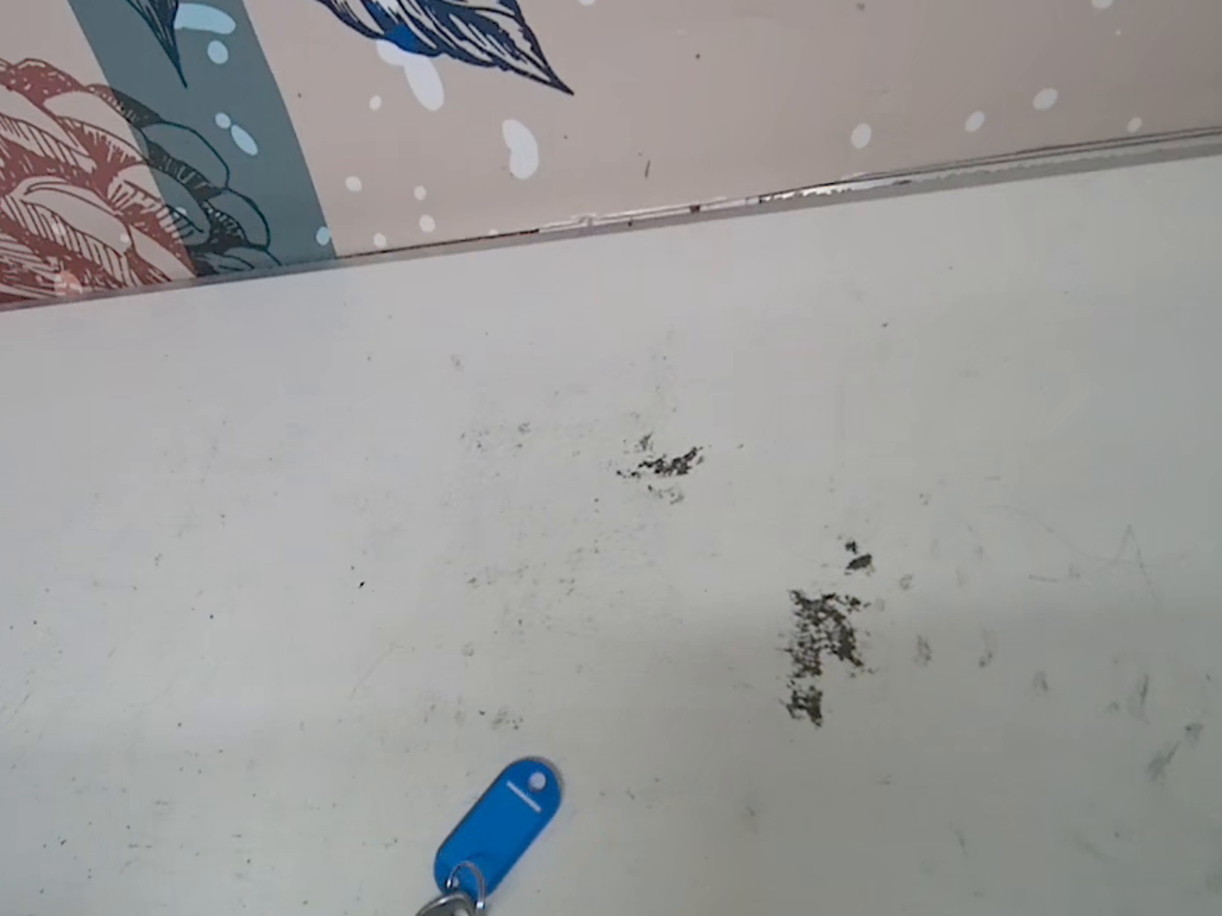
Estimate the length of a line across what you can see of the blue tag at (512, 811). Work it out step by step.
Physical span ≈ 4.7 cm
Edges: (451, 891), (549, 764)
Apparent span = √((549 − 451)² + (891 − 764)²) = 160 px
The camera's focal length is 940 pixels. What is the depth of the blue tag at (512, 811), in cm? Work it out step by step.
Depth = focal length × physical span ÷ apparent span = 940 × 4.7 ÷ 160 = 27.6 cm
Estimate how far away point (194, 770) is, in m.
0.334
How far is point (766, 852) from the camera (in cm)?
27.5
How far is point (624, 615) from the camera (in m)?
0.332
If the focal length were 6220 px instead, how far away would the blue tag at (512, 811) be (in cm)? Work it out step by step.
Depth = focal length × physical span ÷ apparent span = 6220 × 4.7 ÷ 160 = 182.7 cm
